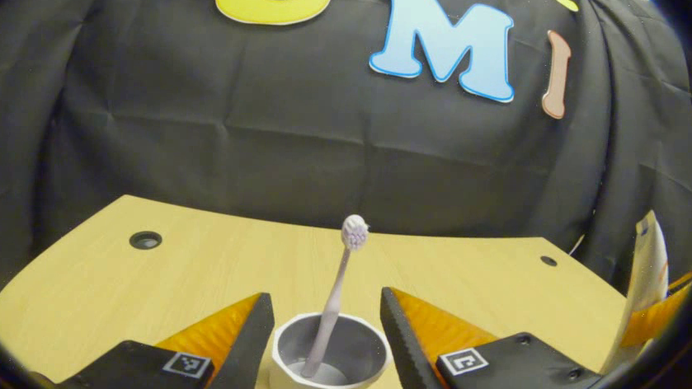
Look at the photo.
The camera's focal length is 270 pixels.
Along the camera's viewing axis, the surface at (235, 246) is 42.9 centimeters out.
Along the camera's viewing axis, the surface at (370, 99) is 56.1 centimeters out.
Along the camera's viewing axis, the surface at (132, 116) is 46.5 centimeters out.
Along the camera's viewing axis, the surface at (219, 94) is 49.9 centimeters out.
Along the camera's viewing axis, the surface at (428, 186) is 65.2 centimeters out.
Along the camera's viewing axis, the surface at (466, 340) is 8.4 centimeters out.
